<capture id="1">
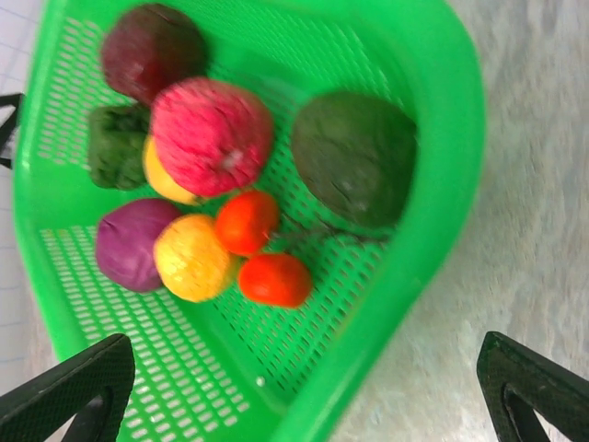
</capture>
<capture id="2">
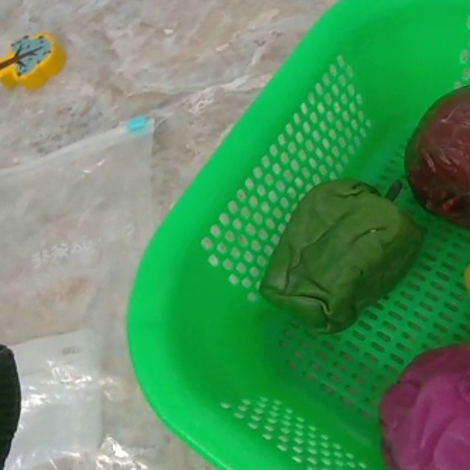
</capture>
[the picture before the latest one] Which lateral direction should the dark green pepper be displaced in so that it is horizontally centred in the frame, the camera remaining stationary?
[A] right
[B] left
[A] right

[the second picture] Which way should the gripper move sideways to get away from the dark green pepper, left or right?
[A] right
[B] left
[B] left

